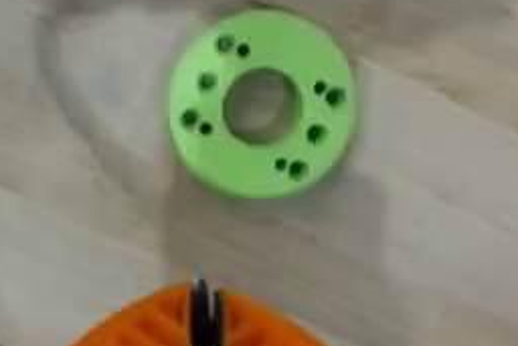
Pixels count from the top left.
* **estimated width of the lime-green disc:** 8.7 centimeters
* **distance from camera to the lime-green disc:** 33.6 centimeters
